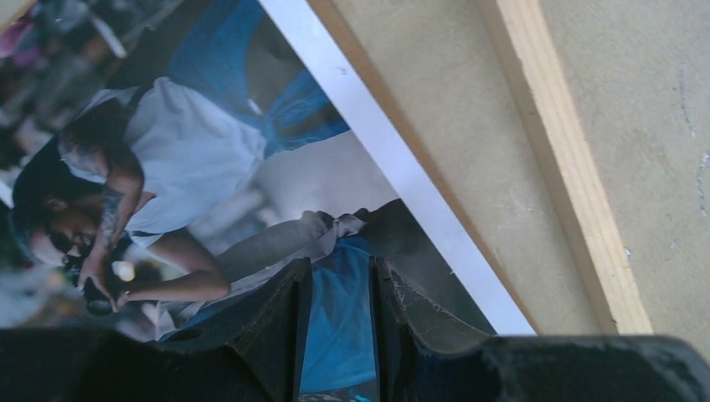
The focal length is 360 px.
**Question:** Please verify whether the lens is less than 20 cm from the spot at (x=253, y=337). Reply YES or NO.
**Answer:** YES

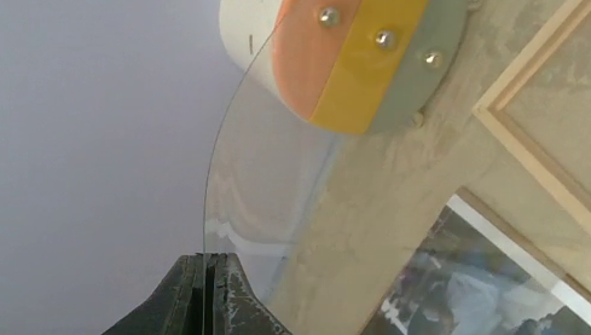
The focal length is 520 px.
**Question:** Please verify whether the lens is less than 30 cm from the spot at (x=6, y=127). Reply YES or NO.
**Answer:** NO

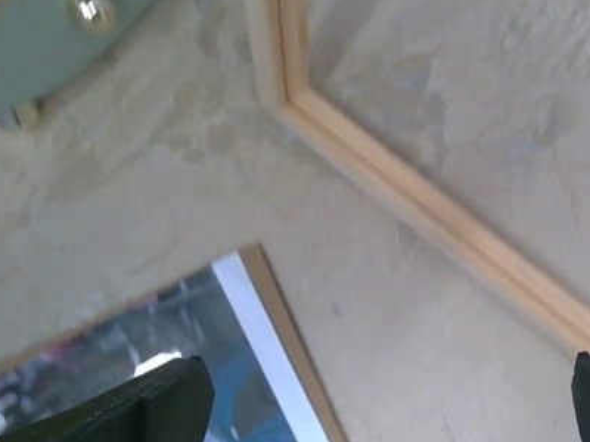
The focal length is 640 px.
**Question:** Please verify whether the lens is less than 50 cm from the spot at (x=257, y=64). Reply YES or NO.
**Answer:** YES

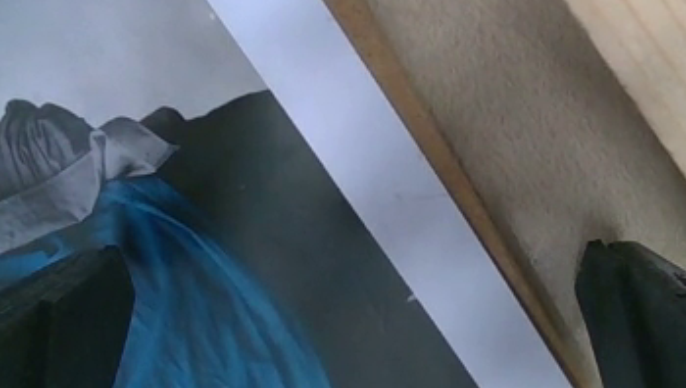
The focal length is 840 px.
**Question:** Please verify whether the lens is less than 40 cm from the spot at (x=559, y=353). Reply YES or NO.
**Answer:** YES

